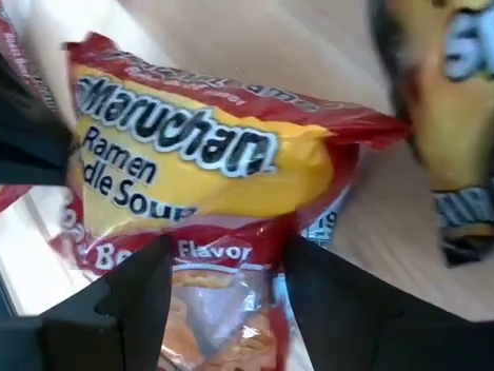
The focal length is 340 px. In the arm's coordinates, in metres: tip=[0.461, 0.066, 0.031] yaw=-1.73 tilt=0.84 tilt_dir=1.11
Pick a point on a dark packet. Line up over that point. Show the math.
Dark packet: at (467, 116)
Going straight down, the gripper lands at: (231, 250)
Offset right in the image ≈ 0.058 m
Offset up in the image ≈ 0.039 m
Image right, in the arm's axes = (cos(yaw), sin(yaw)) = (cos(-1.73), sin(-1.73)) = (-0.159, -0.987)
Image up, in the arm's axes = (-sin(yaw), cos(yaw)) = (0.987, -0.159)
Move = offset right × image right + offset up × image up = 0.058 × (-0.159, -0.987) + 0.039 × (0.987, -0.159) = (0.029, -0.063) m
Goal = tip + move = (0.461, 0.066) + (0.029, -0.063) = (0.490, 0.003) m
Distance to move = √(0.029² + (-0.063)²) = 0.069 m
Lined up before the move (within 0.02 m)? 0.069 ≥ 0.02, so no
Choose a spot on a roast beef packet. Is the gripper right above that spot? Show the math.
Roast beef packet: at (215, 180)
Going straight down, the gripper lands at: (231, 250)
Offset right in the image ≈ 0.009 m (measured in the arm's xy plane; from this camera angle, the point appears left of the landing spot)
Offset up in the image ≈ 0.024 m
Image right, in the arm's axes = (cos(yaw), sin(yaw)) = (cos(-1.73), sin(-1.73)) = (-0.159, -0.987)
Image up, in the arm's axes = (-sin(yaw), cos(yaw)) = (0.987, -0.159)
Move = offset right × image right + offset up × image up = 0.009 × (-0.159, -0.987) + 0.024 × (0.987, -0.159) = (0.022, -0.013) m
Goal = tip + move = (0.461, 0.066) + (0.022, -0.013) = (0.483, 0.053) m
Distance to move = √(0.022² + (-0.013)²) = 0.026 m
Lined up (within 0.02 m)? 0.026 ≥ 0.02, so no
